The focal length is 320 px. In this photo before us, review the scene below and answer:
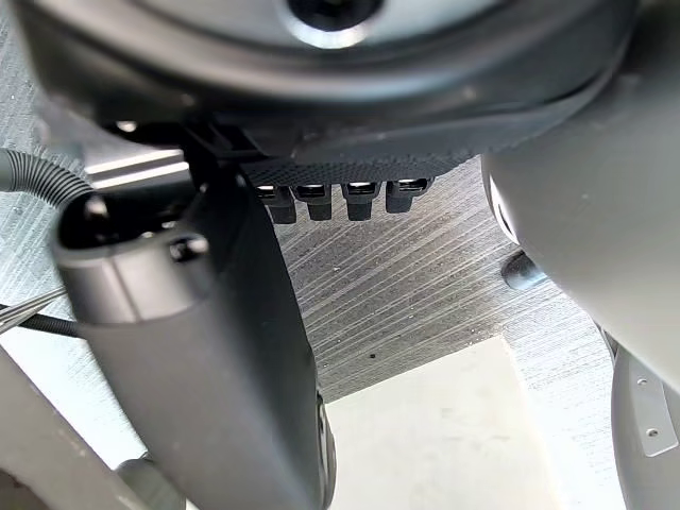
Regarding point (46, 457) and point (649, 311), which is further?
point (46, 457)

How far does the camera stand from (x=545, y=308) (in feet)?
2.202

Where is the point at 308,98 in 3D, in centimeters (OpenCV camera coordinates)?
(-0.5, -2.3, 4.5)

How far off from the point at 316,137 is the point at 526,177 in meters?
0.056

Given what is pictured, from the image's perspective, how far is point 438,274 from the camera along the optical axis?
665 millimetres

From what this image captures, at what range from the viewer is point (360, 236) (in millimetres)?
665

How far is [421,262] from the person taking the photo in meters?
0.663

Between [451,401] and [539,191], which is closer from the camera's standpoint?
[539,191]

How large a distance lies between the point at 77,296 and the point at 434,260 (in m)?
0.649

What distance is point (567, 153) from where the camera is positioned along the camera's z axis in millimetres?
68

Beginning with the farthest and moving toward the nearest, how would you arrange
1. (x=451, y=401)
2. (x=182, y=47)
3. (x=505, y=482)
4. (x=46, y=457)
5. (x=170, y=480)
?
(x=451, y=401) > (x=505, y=482) > (x=46, y=457) > (x=170, y=480) > (x=182, y=47)

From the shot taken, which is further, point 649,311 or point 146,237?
point 649,311

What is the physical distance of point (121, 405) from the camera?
5.3cm

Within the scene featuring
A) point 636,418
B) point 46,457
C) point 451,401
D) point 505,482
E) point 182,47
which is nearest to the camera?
point 182,47

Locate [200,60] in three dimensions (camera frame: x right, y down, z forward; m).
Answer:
(-0.019, -0.025, 0.041)

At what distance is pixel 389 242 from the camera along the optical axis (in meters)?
0.660

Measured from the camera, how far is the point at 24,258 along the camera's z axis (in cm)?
75.8

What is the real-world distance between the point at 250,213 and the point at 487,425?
53.6 centimetres

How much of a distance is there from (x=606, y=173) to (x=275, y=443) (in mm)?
85

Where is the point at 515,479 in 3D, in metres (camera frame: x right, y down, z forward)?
(0.210, 0.273, 0.396)

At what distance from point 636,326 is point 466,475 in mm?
457

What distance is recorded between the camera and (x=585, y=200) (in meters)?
0.068
